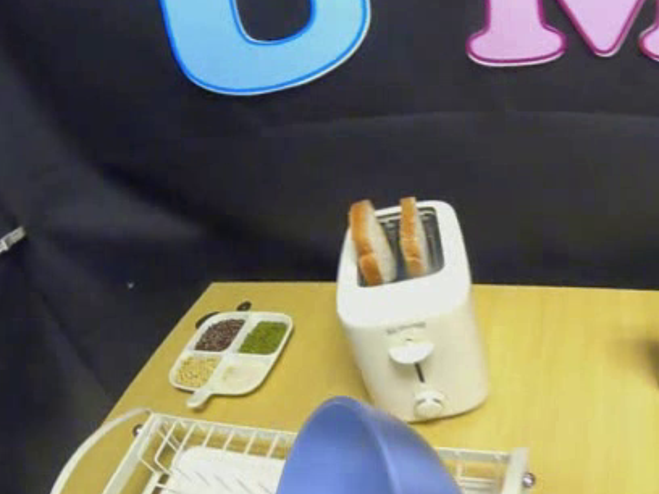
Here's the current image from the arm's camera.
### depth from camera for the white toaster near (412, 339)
44.0 centimeters

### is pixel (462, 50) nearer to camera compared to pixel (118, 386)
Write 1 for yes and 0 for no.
1

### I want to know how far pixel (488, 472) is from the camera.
41.1 centimeters

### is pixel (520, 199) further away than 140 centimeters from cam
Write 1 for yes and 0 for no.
0

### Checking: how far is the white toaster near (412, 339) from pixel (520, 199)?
34.7 centimeters

